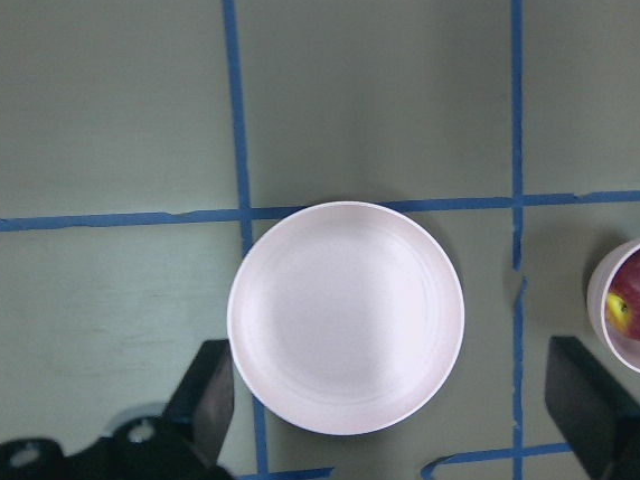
What side-to-side motion aligns the claw with the plate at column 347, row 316 in m? Reply in plain English.
Answer: To line the gripper up with the plate, it needs to move 0.020 metres to the left.
Is the plate still farther away than 0.4 metres along the line the tool tip is pointing? Yes or no?
Answer: no
